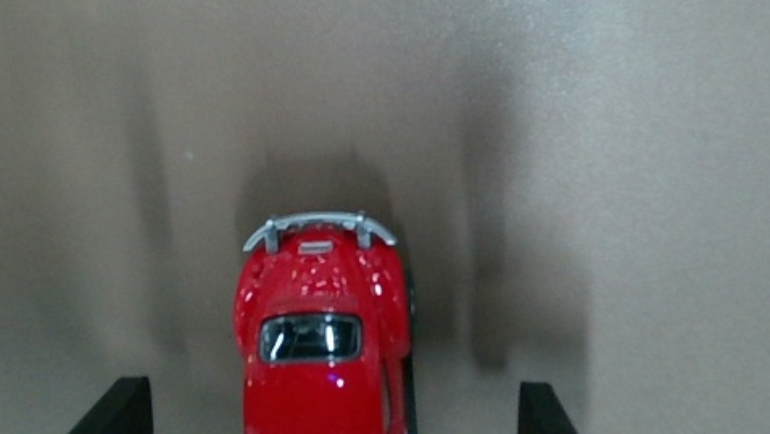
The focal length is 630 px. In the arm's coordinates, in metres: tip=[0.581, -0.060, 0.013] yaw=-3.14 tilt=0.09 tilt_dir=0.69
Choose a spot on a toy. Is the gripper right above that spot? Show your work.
Toy: at (327, 402)
Where the gripper would land: (341, 397)
Gap right in the picture ≈ 0.000 m
Gap up in the picture ≈ 0.013 m
Picture right, in the arm's axes = (cos(yaw), sin(yaw)) = (cos(-3.14), sin(-3.14)) = (-1.000, -0.002)
Picture up, in the arm's axes = (-sin(yaw), cos(yaw)) = (0.002, -1.000)
Move = gap right * picture right + gap up * picture up = 0.000 * (-1.000, -0.002) + 0.013 * (0.002, -1.000) = (0.000, -0.013) m
Goal = tip + move = (0.581, -0.060) + (0.000, -0.013) = (0.581, -0.073) m
Distance to move = sqrt(0.000^2 + (-0.013)^2) = 0.013 m
Lined up (within 0.02 m)? 0.013 < 0.02, so yes
